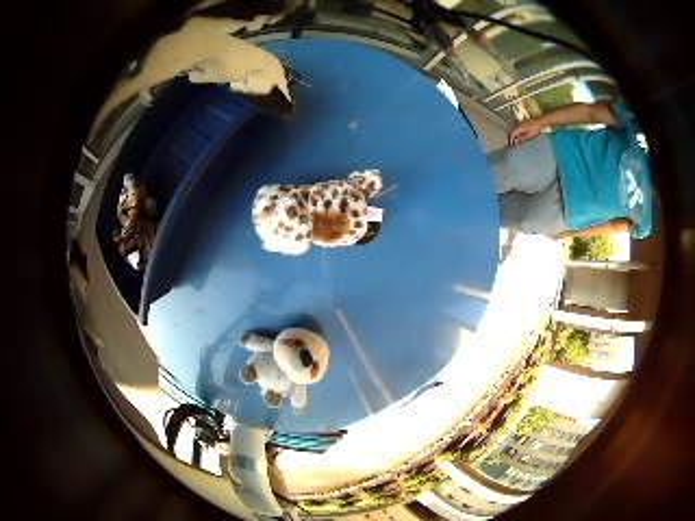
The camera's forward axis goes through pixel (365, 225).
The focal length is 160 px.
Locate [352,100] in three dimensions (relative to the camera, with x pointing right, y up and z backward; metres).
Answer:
(-0.020, 0.282, -0.268)

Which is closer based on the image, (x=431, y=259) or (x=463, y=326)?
(x=431, y=259)

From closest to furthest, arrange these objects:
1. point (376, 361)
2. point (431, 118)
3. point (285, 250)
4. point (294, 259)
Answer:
point (285, 250) → point (294, 259) → point (376, 361) → point (431, 118)

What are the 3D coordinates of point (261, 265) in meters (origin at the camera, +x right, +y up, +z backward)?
(-0.151, -0.038, -0.219)

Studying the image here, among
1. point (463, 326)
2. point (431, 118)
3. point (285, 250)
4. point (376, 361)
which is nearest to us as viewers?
point (285, 250)

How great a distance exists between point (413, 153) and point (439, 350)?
49.3 centimetres

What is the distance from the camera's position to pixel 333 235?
0.561ft

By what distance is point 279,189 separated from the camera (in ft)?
0.564

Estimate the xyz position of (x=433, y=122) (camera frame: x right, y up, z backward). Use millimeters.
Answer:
(182, 303, -344)

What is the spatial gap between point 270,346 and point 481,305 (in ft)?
1.838

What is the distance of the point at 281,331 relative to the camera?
8.93 inches

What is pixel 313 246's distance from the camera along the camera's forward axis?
0.814 ft

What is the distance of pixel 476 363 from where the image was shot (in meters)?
1.515

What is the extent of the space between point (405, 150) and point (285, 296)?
352mm

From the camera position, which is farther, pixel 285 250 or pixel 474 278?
pixel 474 278

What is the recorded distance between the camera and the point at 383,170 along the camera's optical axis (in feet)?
0.956

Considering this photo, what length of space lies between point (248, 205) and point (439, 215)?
1.205 feet

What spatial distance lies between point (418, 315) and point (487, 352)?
2447mm

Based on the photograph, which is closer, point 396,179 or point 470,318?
point 396,179

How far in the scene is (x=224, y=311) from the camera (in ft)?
0.636

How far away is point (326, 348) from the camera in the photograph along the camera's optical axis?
0.722 ft

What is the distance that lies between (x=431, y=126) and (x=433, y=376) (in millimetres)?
683

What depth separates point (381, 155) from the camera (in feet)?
0.951
